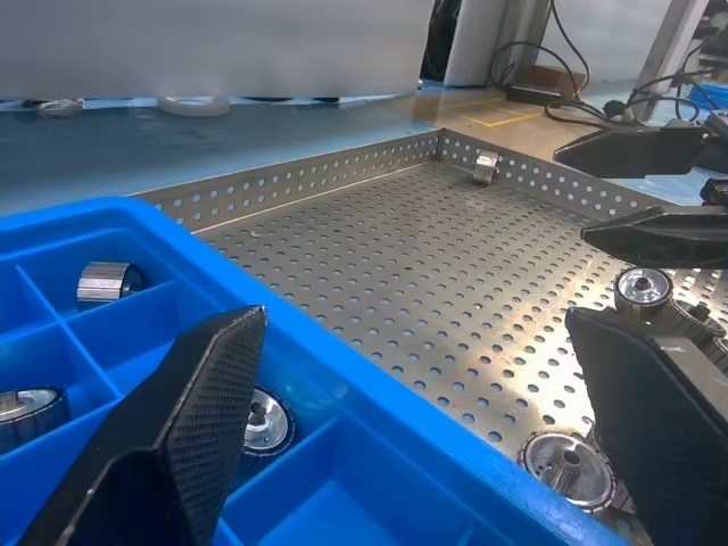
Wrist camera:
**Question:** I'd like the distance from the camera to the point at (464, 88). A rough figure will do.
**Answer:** The depth is 102 centimetres.

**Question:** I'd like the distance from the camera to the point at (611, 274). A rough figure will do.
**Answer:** The depth is 36 centimetres.

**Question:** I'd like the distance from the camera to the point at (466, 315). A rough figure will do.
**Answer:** The depth is 29 centimetres.

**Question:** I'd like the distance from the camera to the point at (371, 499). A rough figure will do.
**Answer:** The depth is 16 centimetres.

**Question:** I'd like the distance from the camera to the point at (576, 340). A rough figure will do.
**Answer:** The depth is 10 centimetres.

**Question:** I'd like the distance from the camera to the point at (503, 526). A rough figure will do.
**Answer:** The depth is 12 centimetres.

